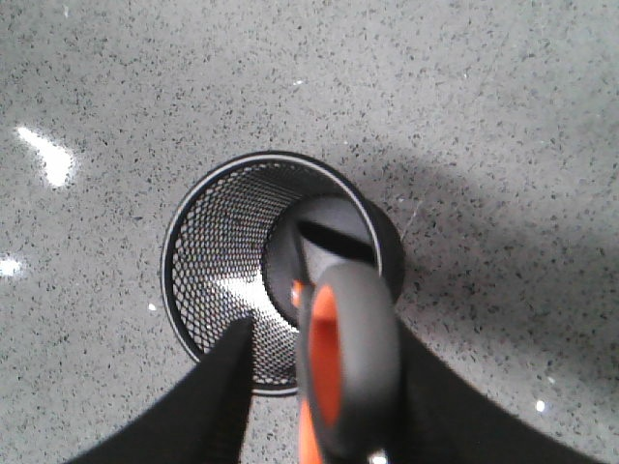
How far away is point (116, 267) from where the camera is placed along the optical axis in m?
0.306

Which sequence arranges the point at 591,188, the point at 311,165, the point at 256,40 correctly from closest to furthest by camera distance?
the point at 311,165, the point at 591,188, the point at 256,40

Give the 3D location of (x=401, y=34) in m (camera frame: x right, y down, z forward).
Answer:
(0.050, -0.105, 0.266)

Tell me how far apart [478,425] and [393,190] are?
199 millimetres

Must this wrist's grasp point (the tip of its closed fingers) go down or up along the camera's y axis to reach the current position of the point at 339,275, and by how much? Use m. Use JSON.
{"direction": "up", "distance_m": 0.021}

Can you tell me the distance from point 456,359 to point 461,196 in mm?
85

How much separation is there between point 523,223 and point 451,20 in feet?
0.381

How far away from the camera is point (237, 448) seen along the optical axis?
4.23 inches

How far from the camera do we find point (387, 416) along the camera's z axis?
3.43 inches

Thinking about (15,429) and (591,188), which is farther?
(15,429)

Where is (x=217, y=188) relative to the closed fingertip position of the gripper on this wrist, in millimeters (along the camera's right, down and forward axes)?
(-40, -46, 75)

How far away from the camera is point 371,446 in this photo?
9.0cm

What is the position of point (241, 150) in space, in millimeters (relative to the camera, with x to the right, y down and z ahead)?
(-44, -44, 288)

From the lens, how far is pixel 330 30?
277 mm

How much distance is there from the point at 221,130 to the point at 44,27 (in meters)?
0.160

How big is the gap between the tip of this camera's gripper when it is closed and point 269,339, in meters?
0.126

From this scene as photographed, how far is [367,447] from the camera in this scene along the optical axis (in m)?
0.090

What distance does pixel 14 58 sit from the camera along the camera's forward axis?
0.340 m

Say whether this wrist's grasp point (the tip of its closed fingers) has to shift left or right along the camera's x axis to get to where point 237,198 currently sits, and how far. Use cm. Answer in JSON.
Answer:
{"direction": "left", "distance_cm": 3.5}

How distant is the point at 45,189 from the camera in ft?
1.068

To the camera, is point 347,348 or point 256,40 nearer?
point 347,348

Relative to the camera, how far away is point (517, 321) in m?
0.240

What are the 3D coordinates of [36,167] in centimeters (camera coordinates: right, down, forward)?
(-19.0, -3.7, 32.9)

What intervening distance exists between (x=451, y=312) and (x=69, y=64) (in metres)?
0.296

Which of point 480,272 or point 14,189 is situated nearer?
point 480,272

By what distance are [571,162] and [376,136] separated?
9.9 cm

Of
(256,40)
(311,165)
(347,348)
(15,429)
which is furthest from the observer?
(15,429)
